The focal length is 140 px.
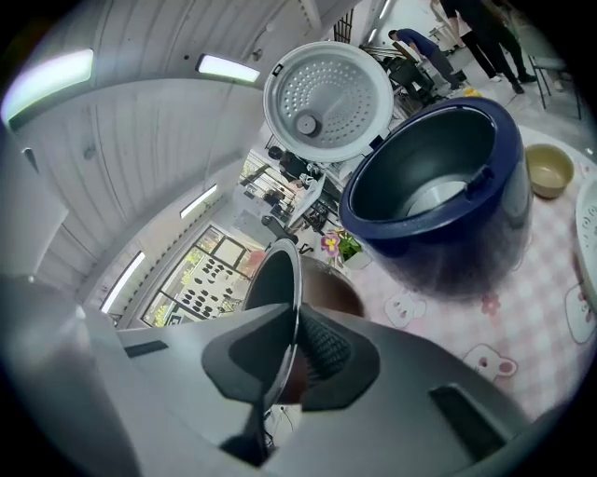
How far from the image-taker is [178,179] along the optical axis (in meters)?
2.06

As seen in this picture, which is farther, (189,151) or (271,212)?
(271,212)

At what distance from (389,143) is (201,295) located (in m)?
4.43

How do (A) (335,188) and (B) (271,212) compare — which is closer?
(A) (335,188)

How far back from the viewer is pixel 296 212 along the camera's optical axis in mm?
2069

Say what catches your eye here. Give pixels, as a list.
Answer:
- pot [275, 279]
- small tan bowl [548, 168]
- dark blue rice cooker [438, 201]

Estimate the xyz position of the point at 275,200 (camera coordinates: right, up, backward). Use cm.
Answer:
(-75.0, 122.4, -476.4)

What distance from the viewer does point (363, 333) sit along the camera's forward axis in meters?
0.06

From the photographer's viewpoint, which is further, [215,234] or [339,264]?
[215,234]

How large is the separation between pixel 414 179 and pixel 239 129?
3.77 metres

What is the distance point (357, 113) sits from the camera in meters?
0.22

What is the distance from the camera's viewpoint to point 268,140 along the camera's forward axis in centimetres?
369.8

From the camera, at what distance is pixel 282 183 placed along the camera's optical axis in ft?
14.96

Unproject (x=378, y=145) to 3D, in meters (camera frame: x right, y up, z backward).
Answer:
(0.161, 0.179, -0.228)

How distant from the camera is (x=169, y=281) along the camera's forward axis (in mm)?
2862

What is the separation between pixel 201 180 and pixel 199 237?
1926 mm

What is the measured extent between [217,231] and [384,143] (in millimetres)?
4818

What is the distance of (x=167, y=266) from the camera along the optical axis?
2.91m
